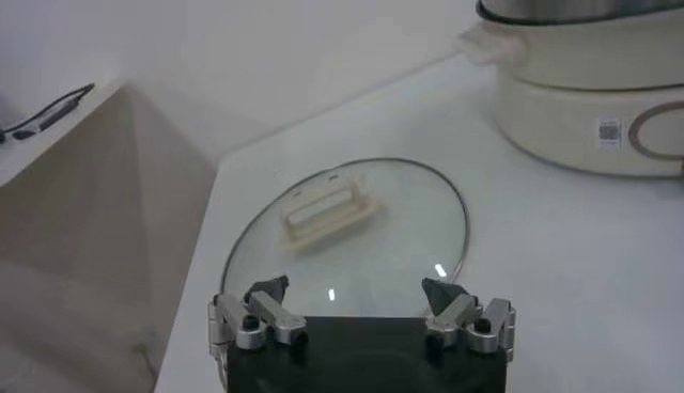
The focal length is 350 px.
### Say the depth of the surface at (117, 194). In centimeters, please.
72.0 centimeters

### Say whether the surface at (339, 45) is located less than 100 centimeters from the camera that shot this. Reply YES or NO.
YES

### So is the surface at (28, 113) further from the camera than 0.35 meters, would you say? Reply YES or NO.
YES

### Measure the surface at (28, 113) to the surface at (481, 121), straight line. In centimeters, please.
75.2 centimeters

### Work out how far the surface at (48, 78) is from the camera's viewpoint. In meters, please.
0.584 meters

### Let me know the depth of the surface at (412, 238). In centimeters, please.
35.4 centimeters

